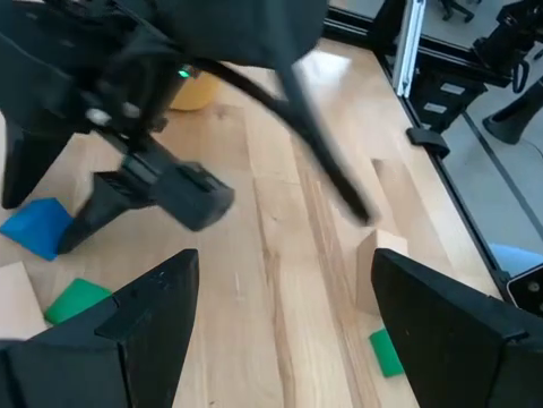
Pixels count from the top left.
If this photo were printed and then turned round through a half circle, which side would the blue block at [35, 227] be on, left or right? Return JSON.
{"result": "right"}
Suppose a grasp at the current spot misses the blue block at [35, 227]. Seen from the camera, which side of the empty grasp is the blue block at [35, 227] on, left or right? Return JSON.
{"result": "left"}
